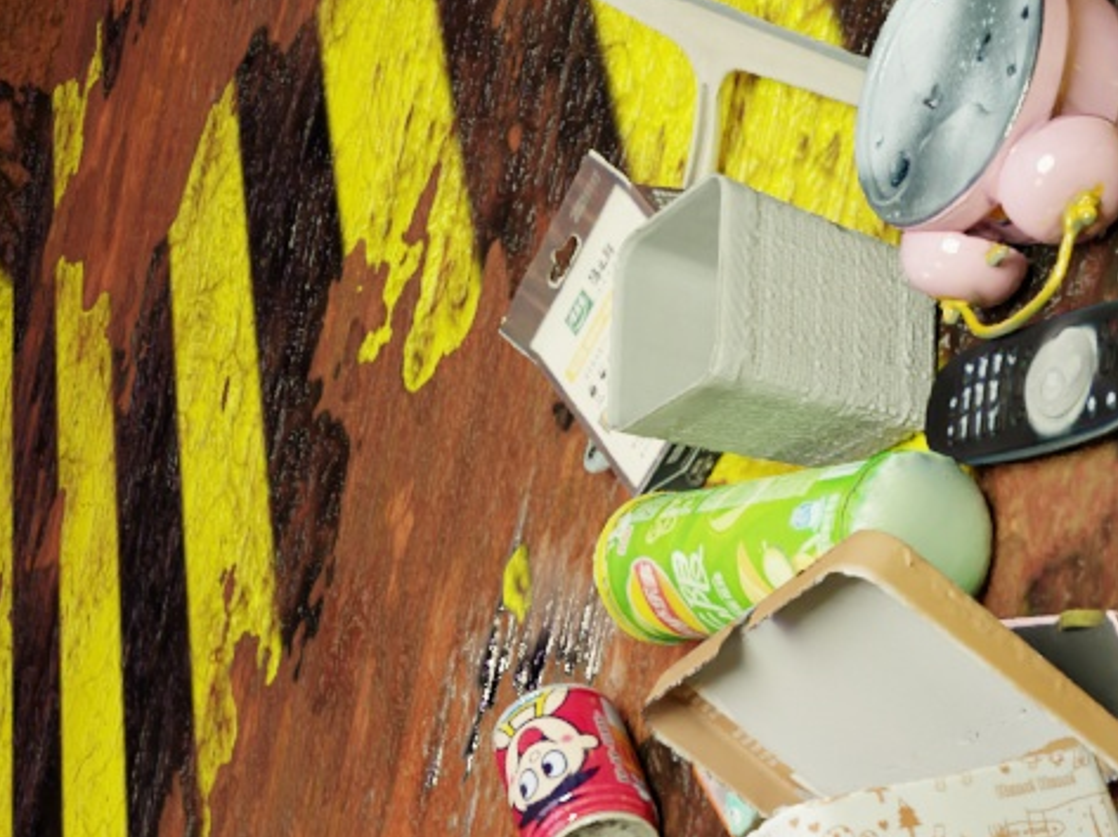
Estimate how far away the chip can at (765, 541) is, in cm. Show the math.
Edges: (592, 581), (989, 511)
Physical size across the line of sight: about 17.1 cm
Size in pixels = sqrt((989 - 592)^2 + (581 - 511)^2) = 403 px
Focal length: about 2170 px
Distance = focal length * physical size / size in pixels = 2170 * 17.1 / 403 = 92.1 cm
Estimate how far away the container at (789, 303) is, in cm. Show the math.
Edges: (610, 315), (937, 317)
Physical size across the line of sight: about 13.7 cm
Size in pixels = sqrt((937 - 610)^2 + (317 - 315)^2) = 327 px
Distance = focal length * physical size / size in pixels = 2170 * 13.7 / 327 = 90.9 cm
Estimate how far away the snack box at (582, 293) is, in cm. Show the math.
Edges: (588, 150), (665, 489)
Physical size across the line of sight: about 16.7 cm
Size in pixels = sqrt((665 - 588)^2 + (489 - 150)^2) = 348 px
Distance = focal length * physical size / size in pixels = 2170 * 16.7 / 348 = 104.1 cm
